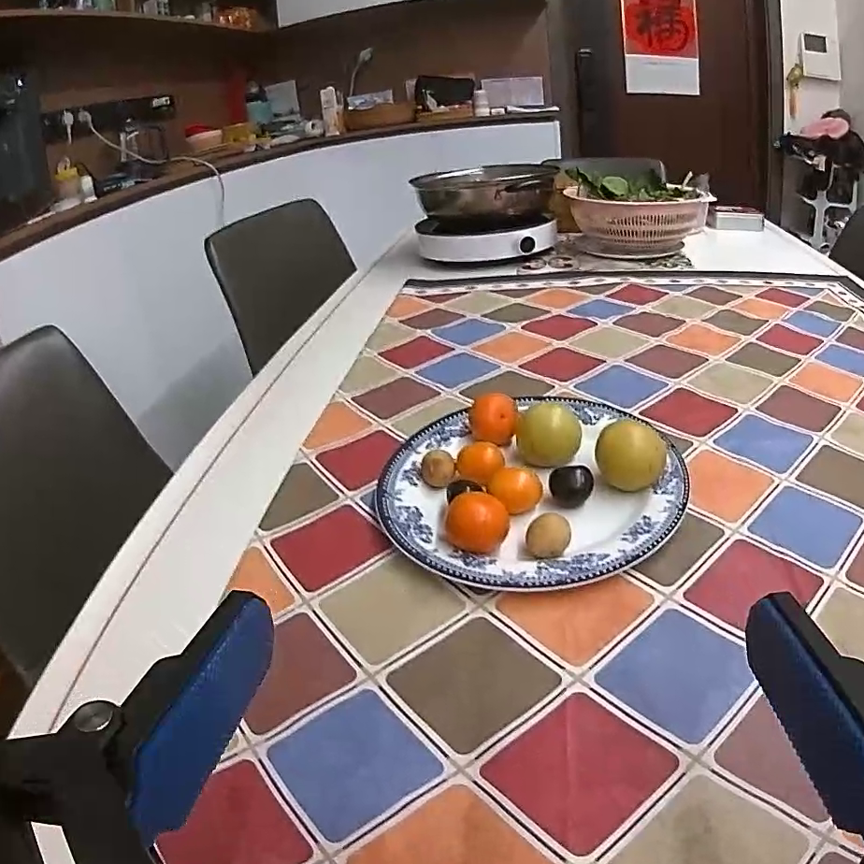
Q: Is the width of the tan round fruit at x=627, y=450 larger than 20 mm?
A: yes
Q: Which way, closer to the camera or farther from it, must the steel pot at x=493, y=193 be carried to arrive at the blue-and-white plate at x=617, y=530?
A: closer
Q: The steel pot at x=493, y=193 remains still. In the picture, must the blue-and-white plate at x=617, y=530 travel down or up to get to it?
A: up
Q: Relative position in the image: is the steel pot at x=493, y=193 right or left of the tan round fruit at x=627, y=450?
A: left
Q: If the tan round fruit at x=627, y=450 is the reference, is the steel pot at x=493, y=193 farther from the camera or closer?
A: farther
Q: Horizontally speaking, does the blue-and-white plate at x=617, y=530 need to move left or right to be in the middle of the image?
A: left
